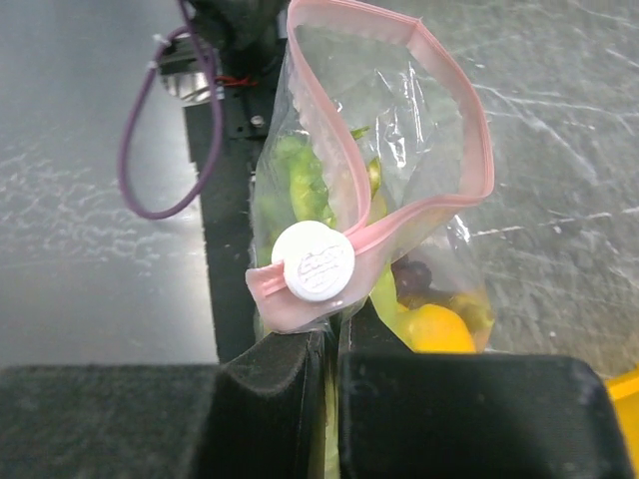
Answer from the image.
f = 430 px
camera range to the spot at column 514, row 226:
448 millimeters.
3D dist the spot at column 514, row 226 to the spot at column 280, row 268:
420 millimeters.
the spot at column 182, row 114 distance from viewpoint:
490 millimeters.
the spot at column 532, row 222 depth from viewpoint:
448 millimeters.
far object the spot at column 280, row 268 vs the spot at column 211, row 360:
The spot at column 211, row 360.
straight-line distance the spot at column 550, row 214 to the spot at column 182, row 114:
418 millimeters.
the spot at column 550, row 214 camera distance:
448 millimeters.
